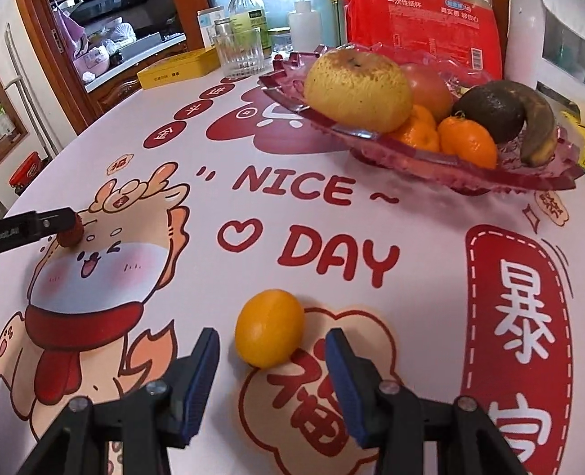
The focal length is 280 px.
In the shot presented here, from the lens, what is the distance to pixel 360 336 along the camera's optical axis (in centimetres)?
12.8

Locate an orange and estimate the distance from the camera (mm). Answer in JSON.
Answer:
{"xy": [269, 327], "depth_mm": 111}

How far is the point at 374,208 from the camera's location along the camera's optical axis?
0.598 feet

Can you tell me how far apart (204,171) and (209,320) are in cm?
14.1

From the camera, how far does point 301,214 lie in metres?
0.18

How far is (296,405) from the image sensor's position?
109mm

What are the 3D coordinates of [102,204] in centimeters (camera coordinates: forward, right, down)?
(22.6, -18.8, -3.8)

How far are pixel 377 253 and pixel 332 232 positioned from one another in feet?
0.10

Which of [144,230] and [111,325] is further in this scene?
[144,230]

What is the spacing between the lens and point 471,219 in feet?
0.55

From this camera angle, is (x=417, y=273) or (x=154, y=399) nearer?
(x=154, y=399)

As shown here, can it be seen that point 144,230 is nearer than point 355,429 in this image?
No

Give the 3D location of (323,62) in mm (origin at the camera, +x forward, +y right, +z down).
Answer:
(148, 21, -111)

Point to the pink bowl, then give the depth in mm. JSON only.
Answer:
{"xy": [427, 157], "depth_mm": 108}

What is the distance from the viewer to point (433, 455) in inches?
3.29

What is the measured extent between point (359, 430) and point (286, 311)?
0.06 metres

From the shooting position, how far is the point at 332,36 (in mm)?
505

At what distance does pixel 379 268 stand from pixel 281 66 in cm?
18.8

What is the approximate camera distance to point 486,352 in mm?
111
